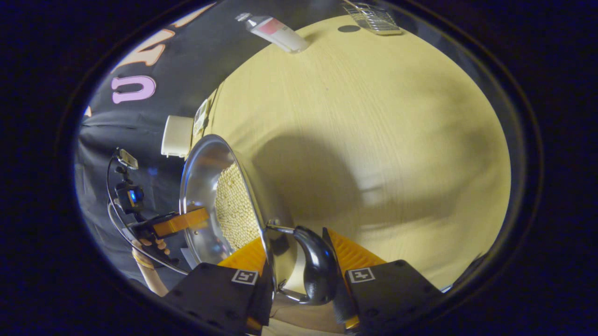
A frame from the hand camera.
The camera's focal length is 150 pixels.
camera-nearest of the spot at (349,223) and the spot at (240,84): the spot at (349,223)
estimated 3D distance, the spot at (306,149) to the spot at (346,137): 2.0 inches
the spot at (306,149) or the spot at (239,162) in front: the spot at (239,162)
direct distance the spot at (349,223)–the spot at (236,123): 11.2 inches
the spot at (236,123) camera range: 10.8 inches
